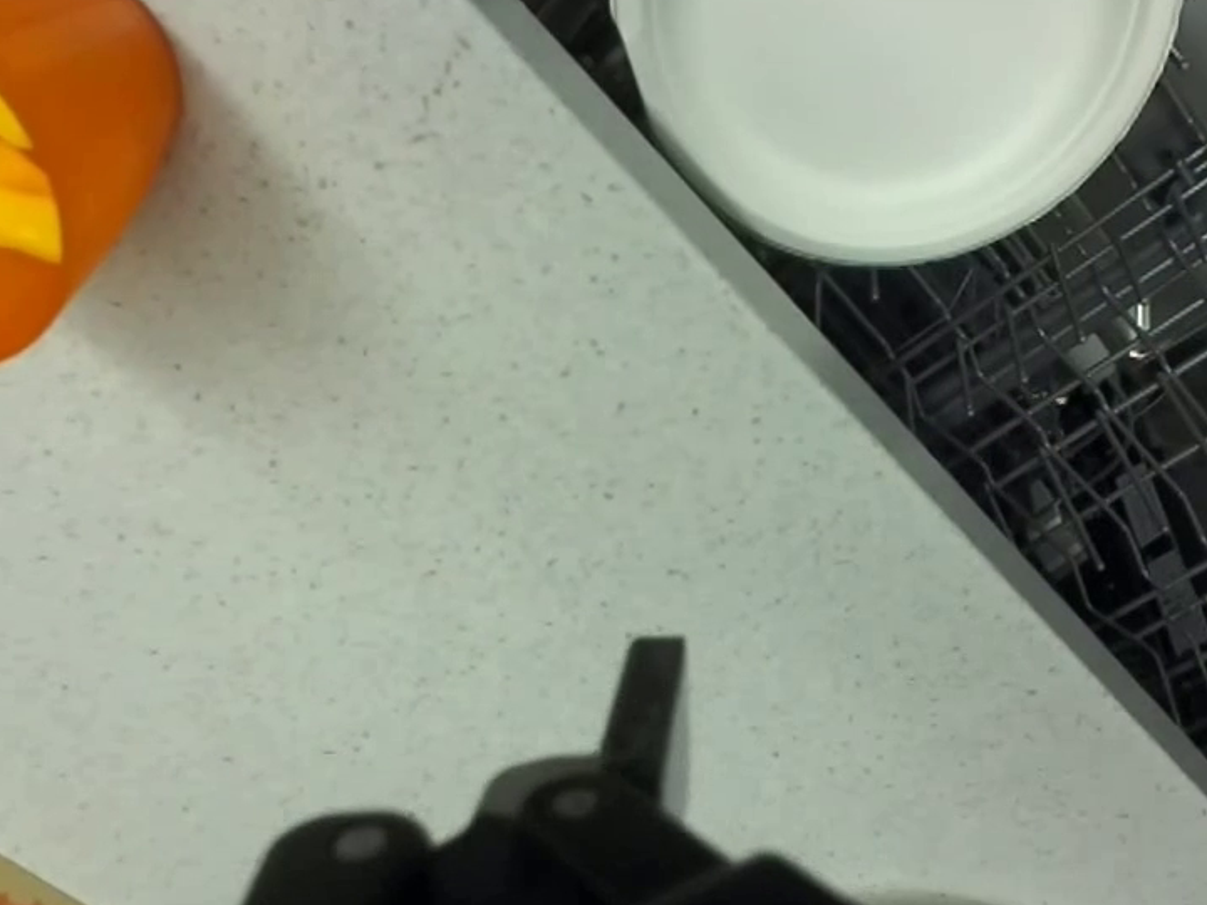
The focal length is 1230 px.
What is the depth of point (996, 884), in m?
0.440
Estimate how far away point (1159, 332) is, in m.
0.645
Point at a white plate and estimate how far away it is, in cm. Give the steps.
Position in the image: (896, 69)
Edge pixels: (642, 92), (1149, 92)
Size in pixels = 1149 − 642 = 507 px
True size ≈ 12.3 cm
Depth = focal length × true size ÷ size in pixels = 1230 × 12.3 ÷ 507 = 29.8 cm
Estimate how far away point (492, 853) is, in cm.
11.5
